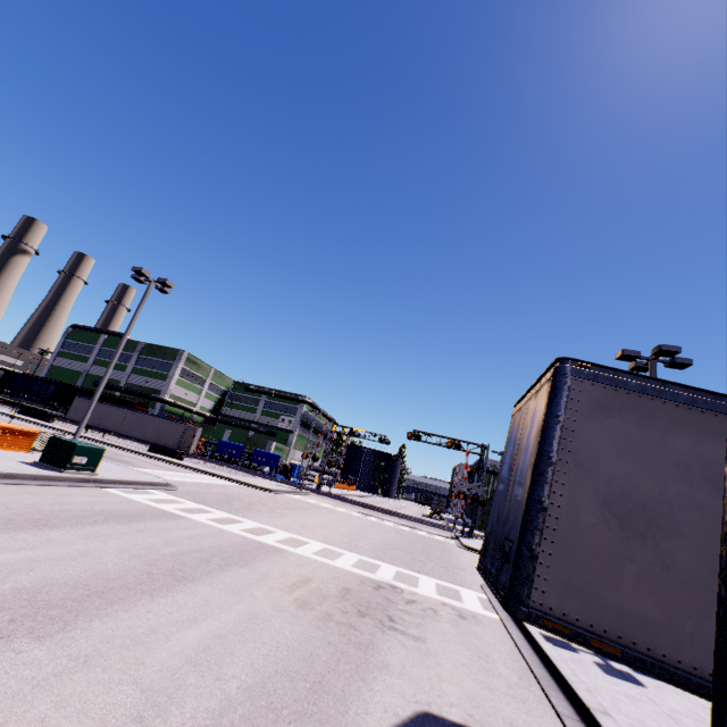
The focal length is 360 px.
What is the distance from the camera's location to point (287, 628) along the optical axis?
247 inches

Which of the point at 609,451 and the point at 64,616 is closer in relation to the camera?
the point at 609,451

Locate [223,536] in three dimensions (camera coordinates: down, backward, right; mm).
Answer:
(5417, -11367, -4387)

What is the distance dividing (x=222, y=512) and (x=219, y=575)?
803 centimetres

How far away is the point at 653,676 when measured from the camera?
326cm

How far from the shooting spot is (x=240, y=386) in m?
72.9

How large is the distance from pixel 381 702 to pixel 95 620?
403 centimetres

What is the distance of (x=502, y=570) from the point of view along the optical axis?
423cm

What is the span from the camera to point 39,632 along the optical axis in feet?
14.5

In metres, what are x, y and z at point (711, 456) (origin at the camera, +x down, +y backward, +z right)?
(0.96, -3.77, 3.61)

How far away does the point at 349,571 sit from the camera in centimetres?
1116

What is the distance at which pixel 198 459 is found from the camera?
141 ft

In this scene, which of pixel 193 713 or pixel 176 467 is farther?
pixel 176 467

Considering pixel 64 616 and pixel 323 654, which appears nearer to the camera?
pixel 64 616

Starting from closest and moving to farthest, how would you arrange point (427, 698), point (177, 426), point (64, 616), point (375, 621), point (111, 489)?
point (64, 616) < point (427, 698) < point (375, 621) < point (111, 489) < point (177, 426)

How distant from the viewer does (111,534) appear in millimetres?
8766

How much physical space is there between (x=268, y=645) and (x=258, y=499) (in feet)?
62.1

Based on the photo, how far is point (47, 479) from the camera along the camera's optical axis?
12258 millimetres

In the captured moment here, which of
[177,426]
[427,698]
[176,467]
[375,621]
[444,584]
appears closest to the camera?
[427,698]

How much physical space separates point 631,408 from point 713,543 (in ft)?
4.64

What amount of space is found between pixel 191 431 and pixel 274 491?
41.8 ft

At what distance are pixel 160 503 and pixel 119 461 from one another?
12.7 meters

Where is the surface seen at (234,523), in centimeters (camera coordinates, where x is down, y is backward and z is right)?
(610, -1389, -493)
